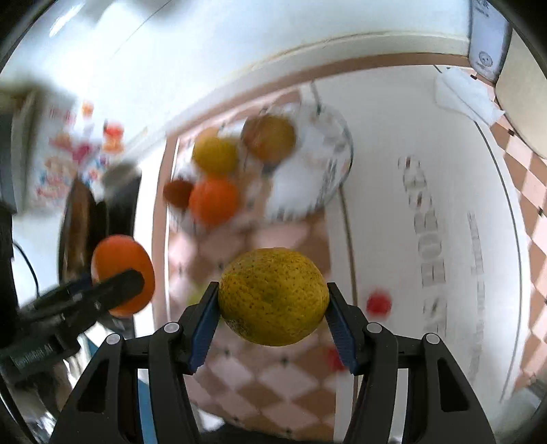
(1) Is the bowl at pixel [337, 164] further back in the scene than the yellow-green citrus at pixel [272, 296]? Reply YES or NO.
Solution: YES
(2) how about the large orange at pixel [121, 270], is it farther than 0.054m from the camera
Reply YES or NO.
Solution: YES
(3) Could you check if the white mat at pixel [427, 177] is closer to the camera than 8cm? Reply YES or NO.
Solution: NO
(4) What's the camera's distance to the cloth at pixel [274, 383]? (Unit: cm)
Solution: 21.6cm
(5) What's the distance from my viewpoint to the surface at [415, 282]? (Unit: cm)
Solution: 17.6cm
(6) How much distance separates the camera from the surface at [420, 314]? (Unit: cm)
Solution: 16.6cm
